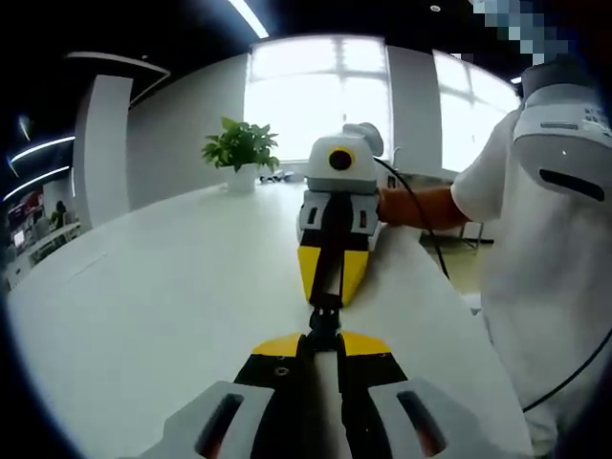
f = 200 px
The estimated depth of the potted plant at pixel column 242, row 150 from the camera is 30.1 inches.
The estimated depth of the spot at pixel column 222, row 223 from the camera is 15.4 inches.
Measured from the camera, the spot at pixel column 213, row 231 is 13.5 inches away.
